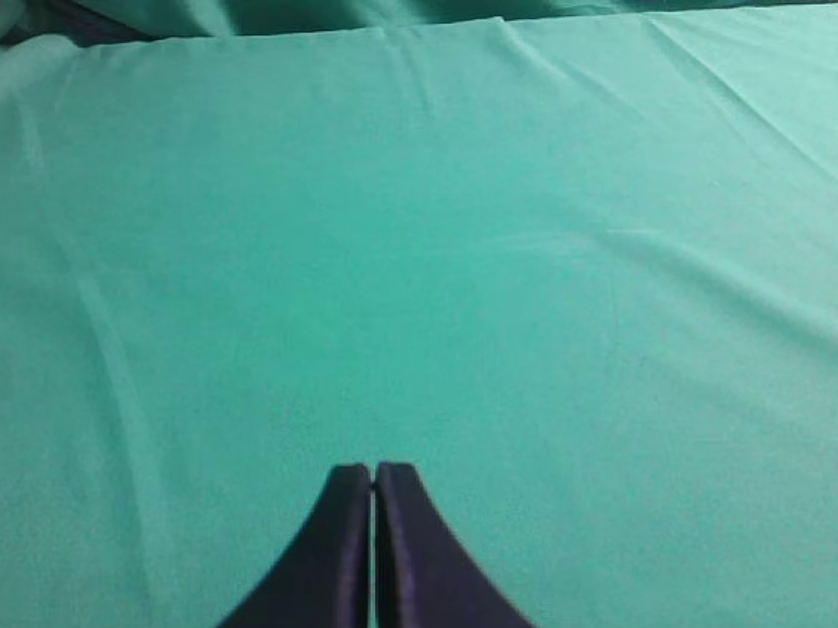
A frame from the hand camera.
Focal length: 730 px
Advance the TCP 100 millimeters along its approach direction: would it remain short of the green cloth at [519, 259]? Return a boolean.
True
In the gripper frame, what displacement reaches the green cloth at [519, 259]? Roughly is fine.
It's 8 centimeters right, 3 centimeters down and 26 centimeters forward in the gripper's frame.
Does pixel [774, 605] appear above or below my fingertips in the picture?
In the picture, pixel [774, 605] is below the fingertips.
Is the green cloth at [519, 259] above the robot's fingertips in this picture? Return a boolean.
True.
